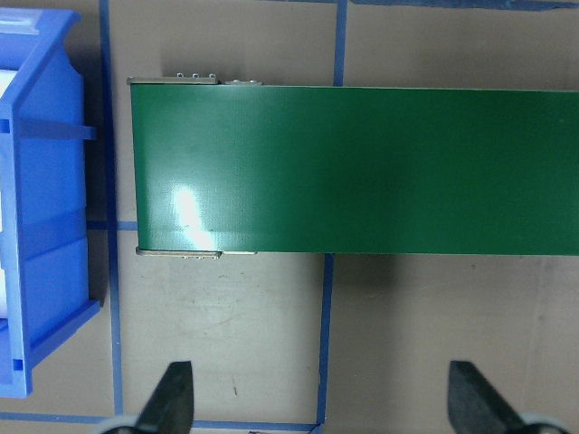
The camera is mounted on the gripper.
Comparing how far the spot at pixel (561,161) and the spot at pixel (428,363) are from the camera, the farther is the spot at pixel (428,363).
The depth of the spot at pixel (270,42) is 16.8 inches.
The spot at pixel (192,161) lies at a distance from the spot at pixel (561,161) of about 13.1 inches.
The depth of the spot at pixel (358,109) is 14.6 inches.
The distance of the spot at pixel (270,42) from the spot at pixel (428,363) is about 15.6 inches.
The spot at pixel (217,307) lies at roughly 18.7 inches from the camera.
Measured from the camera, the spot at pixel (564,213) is 15.1 inches away.
